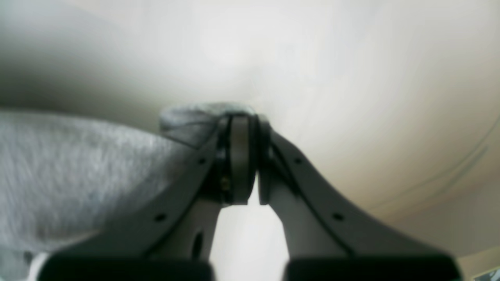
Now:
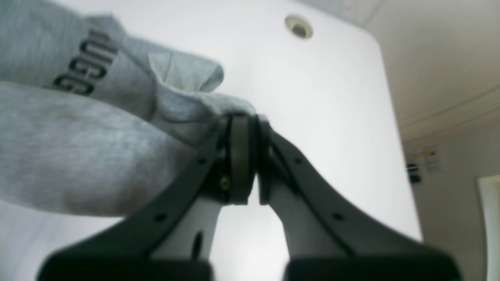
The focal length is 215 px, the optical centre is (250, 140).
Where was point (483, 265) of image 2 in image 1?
out of view
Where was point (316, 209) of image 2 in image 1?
on the gripper
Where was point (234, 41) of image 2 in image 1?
hidden
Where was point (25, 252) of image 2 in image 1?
out of view
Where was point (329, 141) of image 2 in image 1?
out of view
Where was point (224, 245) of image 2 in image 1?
out of view
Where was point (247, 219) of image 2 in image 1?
out of view
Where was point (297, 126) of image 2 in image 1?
out of view
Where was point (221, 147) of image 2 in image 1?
on the gripper
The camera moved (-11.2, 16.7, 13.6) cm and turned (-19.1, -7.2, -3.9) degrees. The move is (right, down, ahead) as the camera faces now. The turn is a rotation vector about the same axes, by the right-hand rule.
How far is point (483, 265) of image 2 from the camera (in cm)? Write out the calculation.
In image 1: out of view, so can't triangulate
Depth ≈ 104.7 cm
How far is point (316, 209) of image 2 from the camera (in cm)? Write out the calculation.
In image 1: it moves with the camera, so can't triangulate
Depth ≈ 6.1 cm
